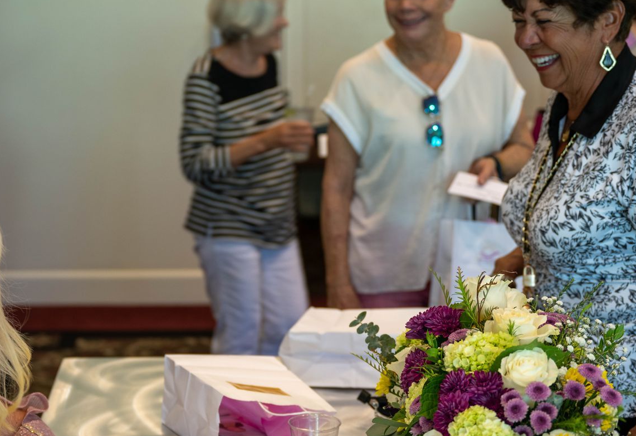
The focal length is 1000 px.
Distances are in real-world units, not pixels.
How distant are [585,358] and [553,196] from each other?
489 mm

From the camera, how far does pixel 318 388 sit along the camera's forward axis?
2038 millimetres

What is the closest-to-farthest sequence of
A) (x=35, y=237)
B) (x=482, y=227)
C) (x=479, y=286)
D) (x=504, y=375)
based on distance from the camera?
(x=504, y=375), (x=479, y=286), (x=482, y=227), (x=35, y=237)

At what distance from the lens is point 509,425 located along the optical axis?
4.05 ft

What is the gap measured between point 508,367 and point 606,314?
0.54 meters

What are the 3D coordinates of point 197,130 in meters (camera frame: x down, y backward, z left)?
(-0.27, -3.03, 0.37)

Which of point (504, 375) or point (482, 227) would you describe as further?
point (482, 227)

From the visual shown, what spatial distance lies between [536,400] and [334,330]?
828mm

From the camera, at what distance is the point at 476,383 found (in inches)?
50.4

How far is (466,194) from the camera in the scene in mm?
2572

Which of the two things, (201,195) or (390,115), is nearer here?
(390,115)

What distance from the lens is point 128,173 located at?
17.3 feet

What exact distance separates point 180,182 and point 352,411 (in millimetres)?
3511

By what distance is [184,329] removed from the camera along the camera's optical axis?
495cm

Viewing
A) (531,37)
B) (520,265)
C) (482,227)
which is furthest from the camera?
(482,227)

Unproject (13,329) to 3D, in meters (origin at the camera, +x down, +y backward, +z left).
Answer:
(0.16, -1.43, 0.45)

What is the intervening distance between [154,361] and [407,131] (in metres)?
0.92

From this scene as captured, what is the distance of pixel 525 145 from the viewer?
2785mm

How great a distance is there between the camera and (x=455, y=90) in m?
2.69

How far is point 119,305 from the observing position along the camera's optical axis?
5.35 m

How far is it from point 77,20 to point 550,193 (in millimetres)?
3828

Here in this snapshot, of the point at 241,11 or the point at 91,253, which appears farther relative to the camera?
the point at 91,253

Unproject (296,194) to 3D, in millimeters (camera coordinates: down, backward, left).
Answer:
(-124, -5253, 114)
